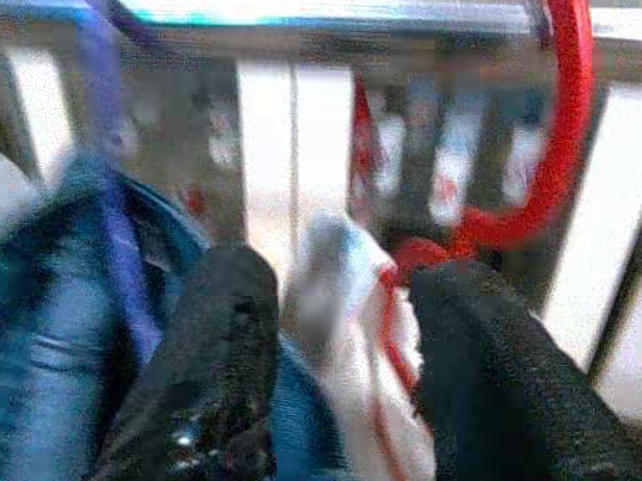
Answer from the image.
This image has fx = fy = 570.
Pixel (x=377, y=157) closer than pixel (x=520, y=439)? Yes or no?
no
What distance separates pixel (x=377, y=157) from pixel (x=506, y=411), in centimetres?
approx. 67.8 centimetres
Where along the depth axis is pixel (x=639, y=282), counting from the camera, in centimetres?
approx. 71.5 centimetres
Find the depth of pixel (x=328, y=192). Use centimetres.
approx. 71.1 centimetres
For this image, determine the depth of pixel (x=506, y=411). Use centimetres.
approx. 6.7 centimetres
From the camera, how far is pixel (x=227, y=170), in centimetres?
approx. 78.0 centimetres
